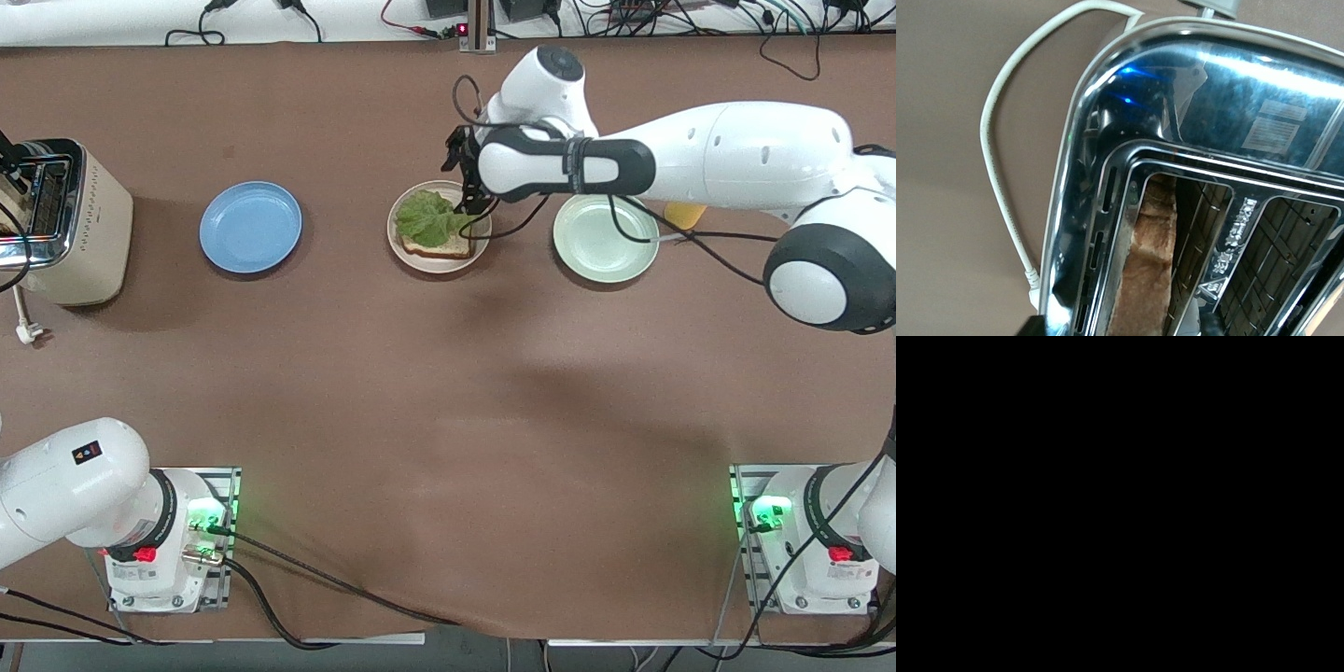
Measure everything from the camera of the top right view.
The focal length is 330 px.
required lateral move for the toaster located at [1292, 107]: Right.
